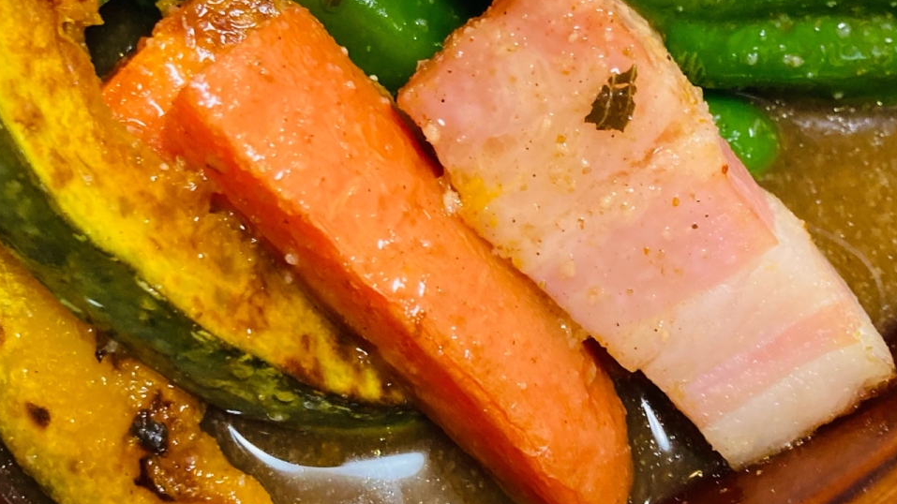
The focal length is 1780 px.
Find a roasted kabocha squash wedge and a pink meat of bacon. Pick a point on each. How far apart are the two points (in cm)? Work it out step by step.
Roasted kabocha squash wedge: at (58, 135), depth ≈ 16.9 cm
Pink meat of bacon: at (639, 210), depth ≈ 18.1 cm
Offset across the image ≈ 5.8 cm
Depth offset = 18.1 - 16.9 = 1.2 cm
Distance = sqrt(offset across the image^2 + depth offset^2) = sqrt(5.8^2 + 1.2^2) = 5.9 cm
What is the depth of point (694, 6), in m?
0.193
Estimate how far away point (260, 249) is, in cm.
18.3
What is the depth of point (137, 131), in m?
0.183
